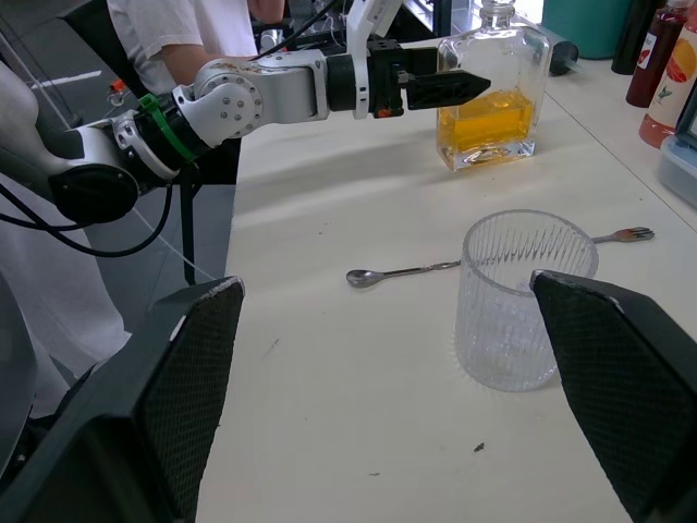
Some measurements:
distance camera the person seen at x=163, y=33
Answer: 0.892 m
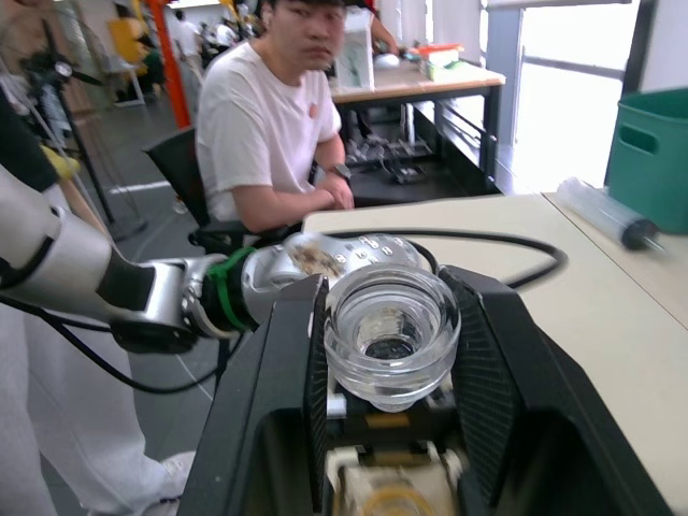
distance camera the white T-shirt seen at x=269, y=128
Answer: 0.922 m
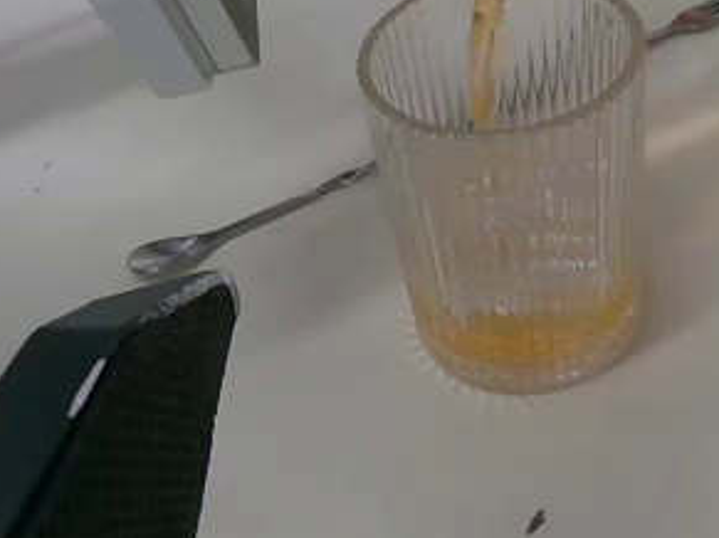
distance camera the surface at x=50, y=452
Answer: 0.068 m
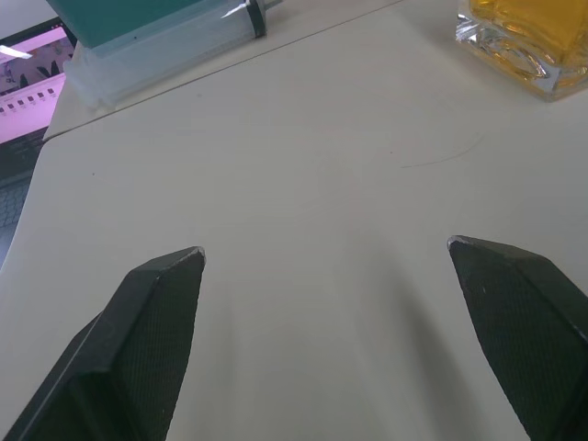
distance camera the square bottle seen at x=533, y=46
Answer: 0.192 m
